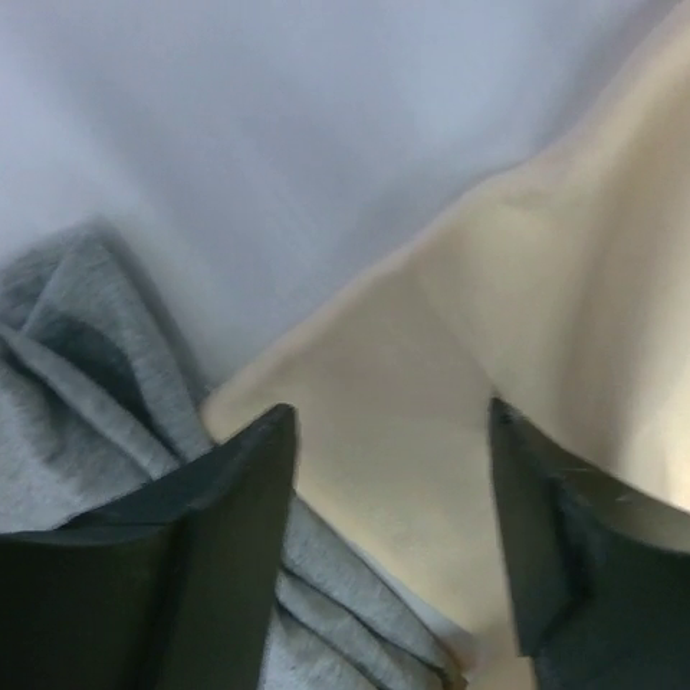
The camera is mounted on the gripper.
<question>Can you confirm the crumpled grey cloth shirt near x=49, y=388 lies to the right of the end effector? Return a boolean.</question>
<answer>false</answer>
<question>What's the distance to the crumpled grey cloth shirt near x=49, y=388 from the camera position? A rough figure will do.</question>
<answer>~6in</answer>
